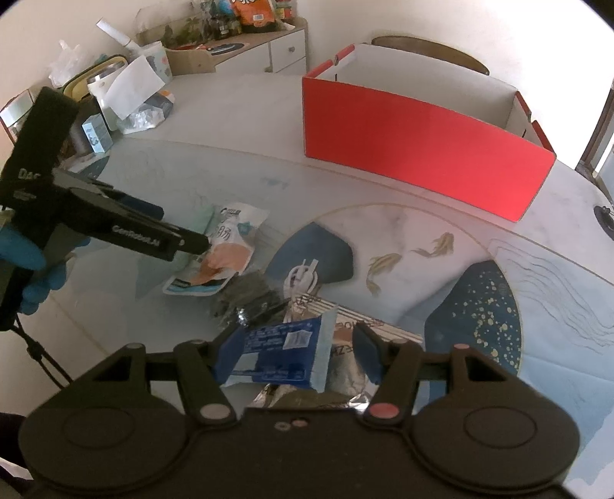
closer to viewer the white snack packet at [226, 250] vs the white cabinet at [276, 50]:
The white snack packet
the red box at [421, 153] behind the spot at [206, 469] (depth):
22.8 cm
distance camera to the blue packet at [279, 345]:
16.7 cm
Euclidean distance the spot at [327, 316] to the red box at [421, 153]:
21.2 cm
